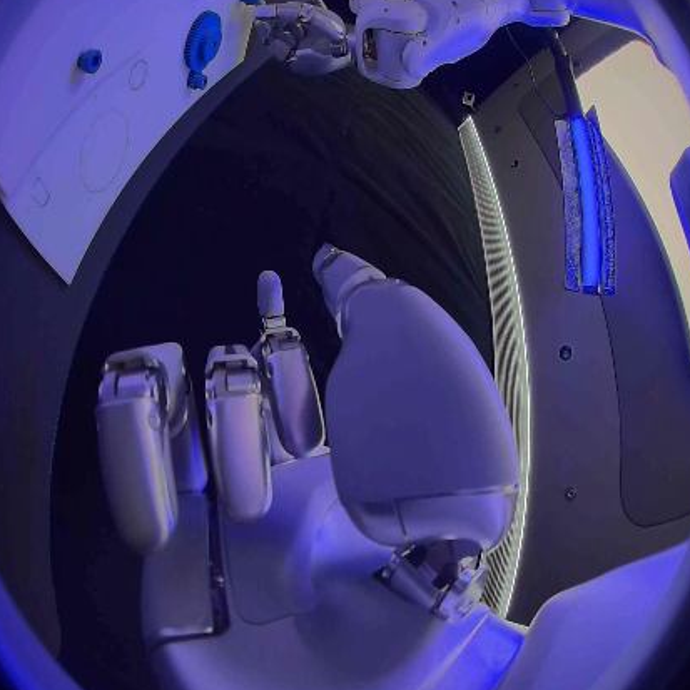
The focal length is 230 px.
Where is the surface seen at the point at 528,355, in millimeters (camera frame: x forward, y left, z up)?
(1120, -1121, -69)

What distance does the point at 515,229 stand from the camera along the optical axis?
1317 millimetres

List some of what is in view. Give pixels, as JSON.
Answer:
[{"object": "board", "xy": [87, 107]}]

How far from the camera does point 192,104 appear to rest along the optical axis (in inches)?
7.47

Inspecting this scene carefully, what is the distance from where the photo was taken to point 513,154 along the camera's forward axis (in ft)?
4.488

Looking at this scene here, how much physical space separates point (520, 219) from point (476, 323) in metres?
0.873

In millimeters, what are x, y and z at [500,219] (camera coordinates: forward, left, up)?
(1427, -1240, 762)

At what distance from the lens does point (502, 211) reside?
1.435 m

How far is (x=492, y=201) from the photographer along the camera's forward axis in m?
1.478

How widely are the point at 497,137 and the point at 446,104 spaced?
2.289ft

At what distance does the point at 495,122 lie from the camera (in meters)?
1.556

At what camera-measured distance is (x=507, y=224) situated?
1.384 meters

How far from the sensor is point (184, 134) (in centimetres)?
21.6

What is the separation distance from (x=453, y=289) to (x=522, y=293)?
2.118ft
